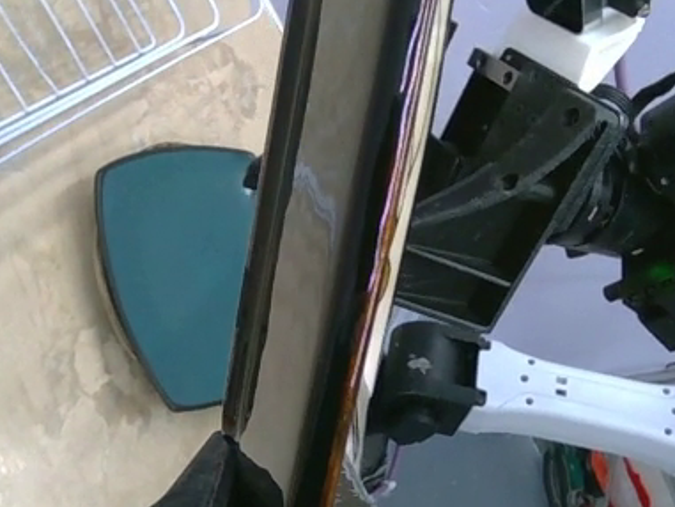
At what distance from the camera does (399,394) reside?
1.865ft

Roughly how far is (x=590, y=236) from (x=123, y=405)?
31.8cm

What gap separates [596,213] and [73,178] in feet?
1.12

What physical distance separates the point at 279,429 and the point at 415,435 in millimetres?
508

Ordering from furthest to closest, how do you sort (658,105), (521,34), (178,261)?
(178,261) → (658,105) → (521,34)

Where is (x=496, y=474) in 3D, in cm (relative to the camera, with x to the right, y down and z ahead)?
(19.1, 26.5, 90.1)

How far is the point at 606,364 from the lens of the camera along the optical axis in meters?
0.90

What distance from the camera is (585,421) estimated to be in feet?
1.89

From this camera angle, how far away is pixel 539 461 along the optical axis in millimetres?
1001

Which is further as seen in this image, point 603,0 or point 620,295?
point 620,295

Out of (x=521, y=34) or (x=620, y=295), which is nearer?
(x=521, y=34)

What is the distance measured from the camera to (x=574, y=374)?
59.8 cm

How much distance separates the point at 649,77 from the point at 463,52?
17.3 centimetres

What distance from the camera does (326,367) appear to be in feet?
0.29

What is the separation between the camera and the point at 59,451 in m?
0.46

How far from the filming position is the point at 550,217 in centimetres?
31.2

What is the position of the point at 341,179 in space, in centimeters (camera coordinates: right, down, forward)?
(0.0, -0.8, 8.6)

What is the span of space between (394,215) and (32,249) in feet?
1.45

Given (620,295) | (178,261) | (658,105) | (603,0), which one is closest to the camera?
(603,0)

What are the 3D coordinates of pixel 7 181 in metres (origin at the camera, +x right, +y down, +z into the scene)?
(-0.208, -0.045, 0.481)

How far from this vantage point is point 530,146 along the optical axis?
0.992 ft

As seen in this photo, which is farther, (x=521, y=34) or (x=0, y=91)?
(x=0, y=91)

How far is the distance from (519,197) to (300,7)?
0.23 meters
